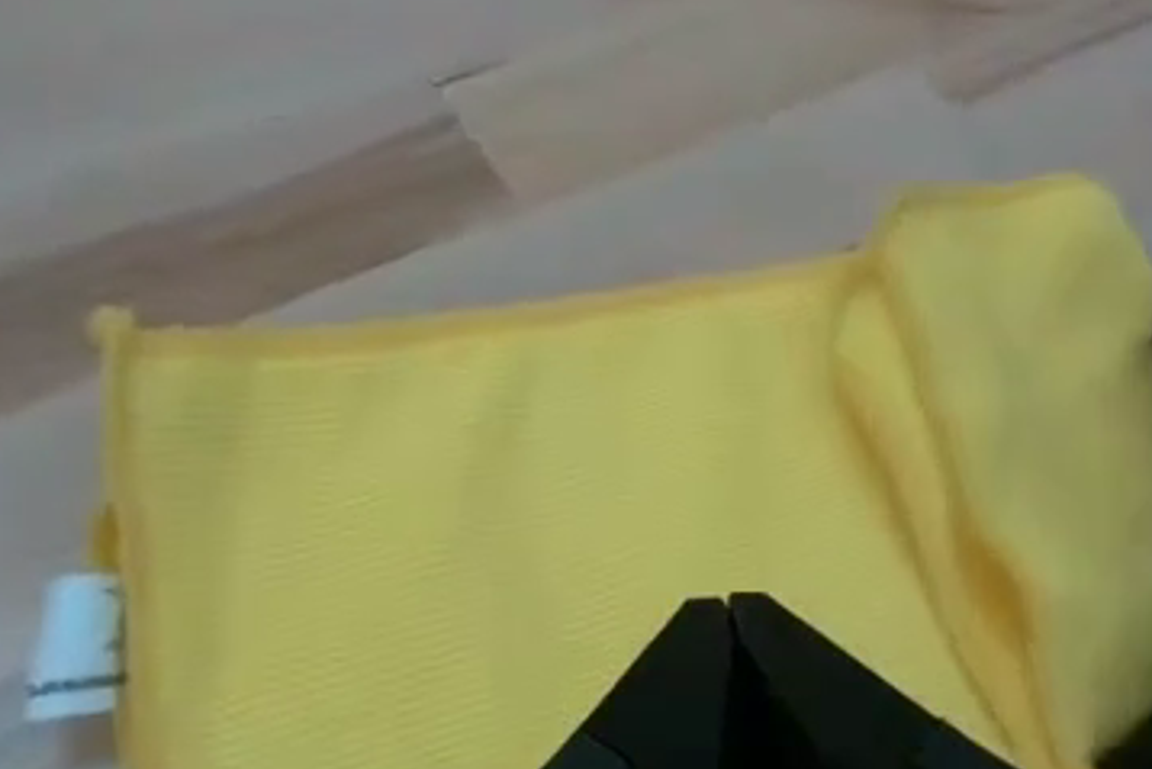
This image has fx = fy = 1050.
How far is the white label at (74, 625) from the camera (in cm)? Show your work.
Real span: about 2.4 cm
Edge pixels: (74, 574), (74, 719)
Span in the image = 719 - 574 = 145 px
Distance = focal length * real span / span in the image = 1050 * 2.4 / 145 = 17.4 cm
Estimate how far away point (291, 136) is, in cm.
22.7
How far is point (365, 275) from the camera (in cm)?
22.0
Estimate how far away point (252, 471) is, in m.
0.194
